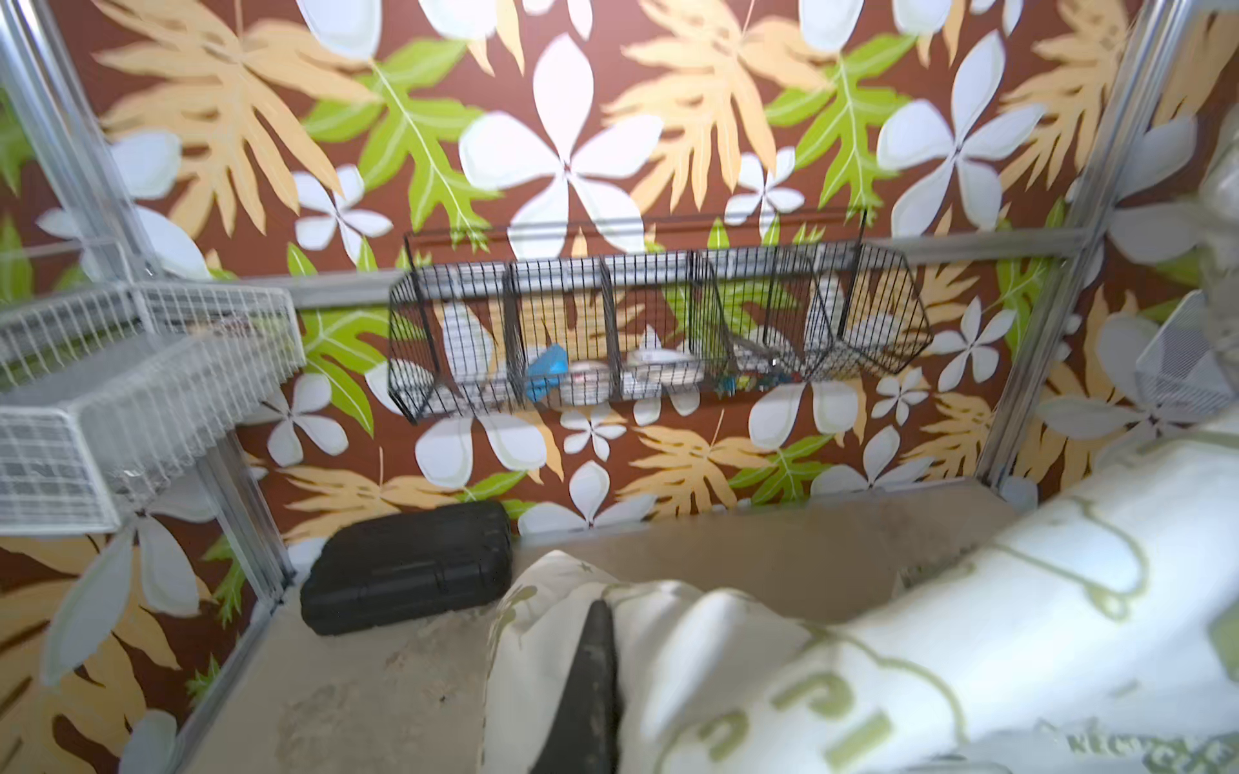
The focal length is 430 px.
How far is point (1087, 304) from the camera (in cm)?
63.1
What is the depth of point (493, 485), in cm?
66.4
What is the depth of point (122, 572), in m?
0.45
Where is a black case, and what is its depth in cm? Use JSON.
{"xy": [406, 565], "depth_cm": 55.2}
